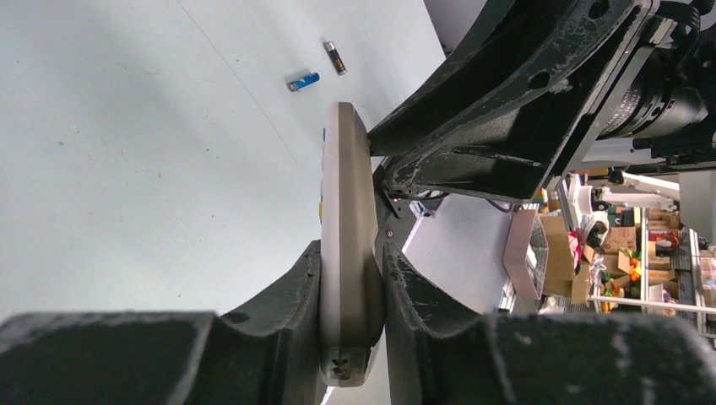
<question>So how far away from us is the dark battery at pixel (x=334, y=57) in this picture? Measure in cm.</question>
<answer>46 centimetres.</answer>
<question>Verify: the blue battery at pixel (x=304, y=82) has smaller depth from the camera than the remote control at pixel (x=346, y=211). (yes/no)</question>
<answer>No.</answer>
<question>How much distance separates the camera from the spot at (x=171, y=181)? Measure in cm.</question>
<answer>31 centimetres.</answer>
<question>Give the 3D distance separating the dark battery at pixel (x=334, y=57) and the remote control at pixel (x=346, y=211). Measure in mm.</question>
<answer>376 millimetres.</answer>
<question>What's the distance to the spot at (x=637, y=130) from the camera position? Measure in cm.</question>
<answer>21 centimetres.</answer>
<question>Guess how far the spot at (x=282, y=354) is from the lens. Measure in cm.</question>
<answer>6 centimetres.</answer>
